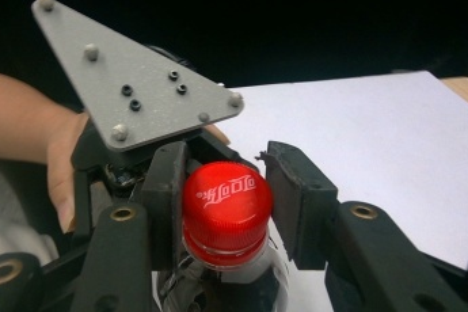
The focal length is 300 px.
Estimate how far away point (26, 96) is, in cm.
32.6
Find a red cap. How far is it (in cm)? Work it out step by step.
Position in the image: (225, 202)
Opposite edges: (227, 162), (227, 266)
Size in pixels = 266 - 162 = 104 px
Real size ≈ 3.3 cm
Distance = focal length × real size / size in pixels = 300 × 3.3 / 104 = 9.5 cm
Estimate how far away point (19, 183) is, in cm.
53.8
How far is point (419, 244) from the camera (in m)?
0.290
